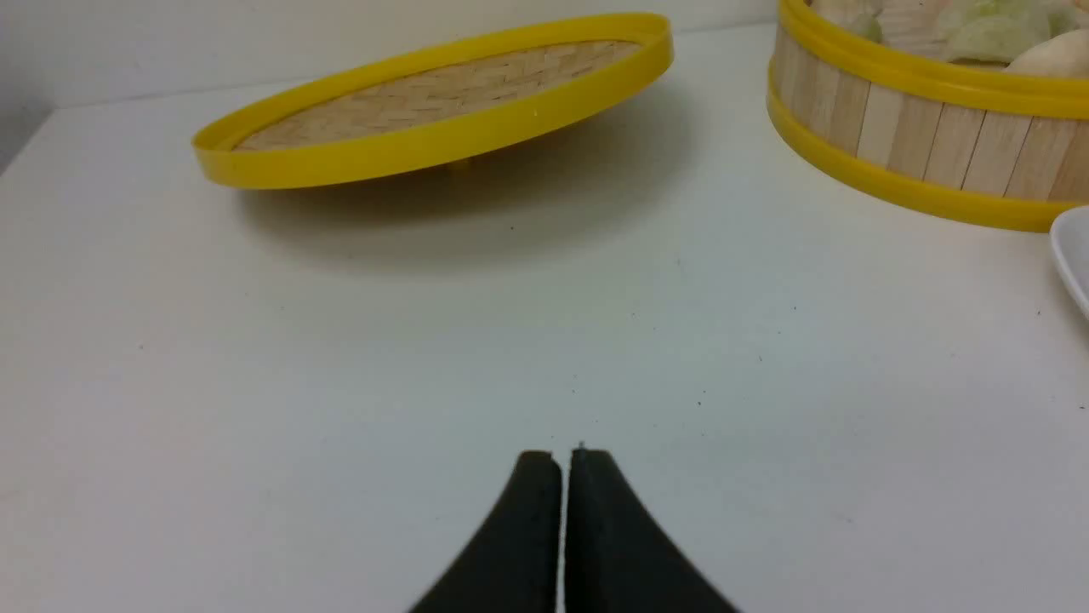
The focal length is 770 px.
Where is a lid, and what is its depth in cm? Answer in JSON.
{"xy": [434, 105], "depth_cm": 45.6}
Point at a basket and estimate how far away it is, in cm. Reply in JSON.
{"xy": [902, 128], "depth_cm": 35.5}
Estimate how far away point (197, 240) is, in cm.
40.4
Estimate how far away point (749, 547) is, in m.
0.247
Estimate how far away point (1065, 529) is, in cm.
24.3
